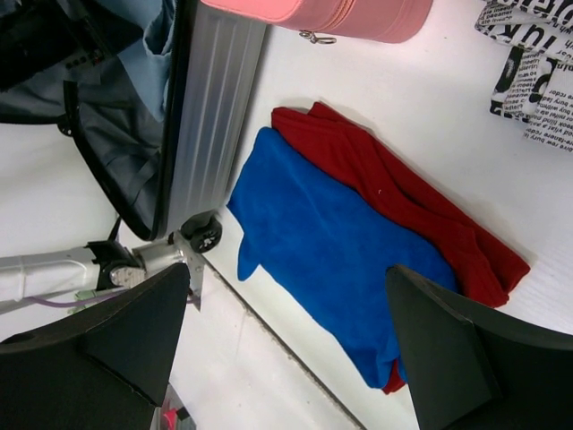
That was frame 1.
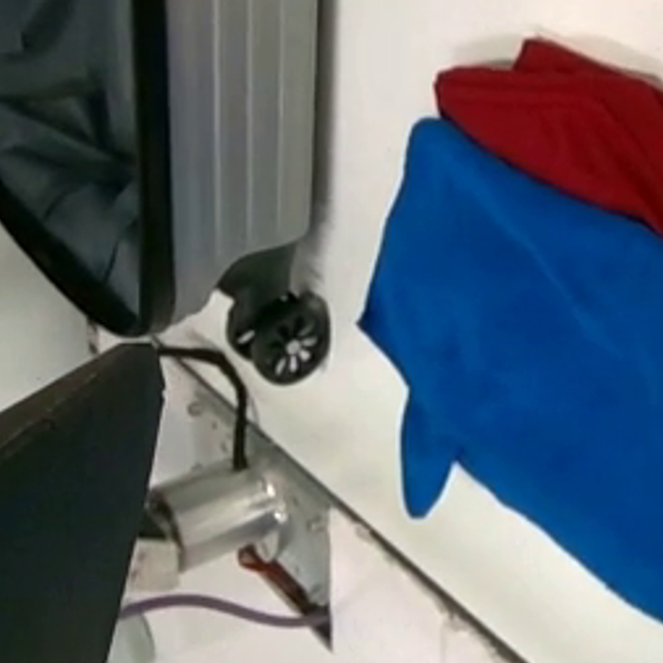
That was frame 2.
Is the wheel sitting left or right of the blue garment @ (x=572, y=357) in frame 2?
left
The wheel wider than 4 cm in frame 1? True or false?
true
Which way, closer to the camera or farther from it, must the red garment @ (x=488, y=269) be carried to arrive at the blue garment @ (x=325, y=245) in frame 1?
farther
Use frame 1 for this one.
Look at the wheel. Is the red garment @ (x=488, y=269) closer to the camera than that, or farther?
closer
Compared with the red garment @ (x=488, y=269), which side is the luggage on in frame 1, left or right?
left
